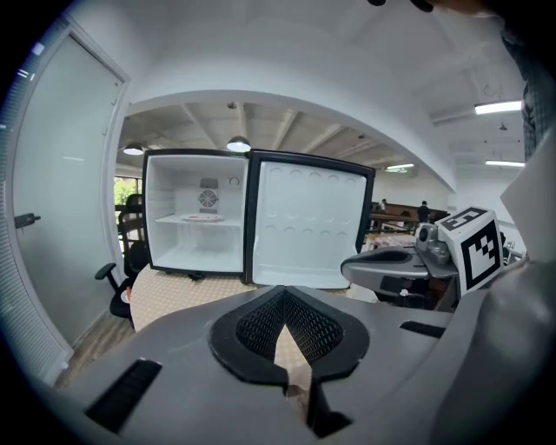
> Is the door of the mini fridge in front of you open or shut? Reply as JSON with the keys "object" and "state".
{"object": "mini fridge door", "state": "open"}
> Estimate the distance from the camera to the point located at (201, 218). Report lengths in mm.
Maybe 462 mm.
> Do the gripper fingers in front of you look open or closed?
The gripper looks closed or nearly so, with its fingertips meeting at the far end.
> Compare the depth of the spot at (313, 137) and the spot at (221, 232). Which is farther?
Probably the spot at (313, 137).
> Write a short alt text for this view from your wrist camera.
A fisheye view over a gripper shows a small black-and-white fridge on a pale table in an office-like room.
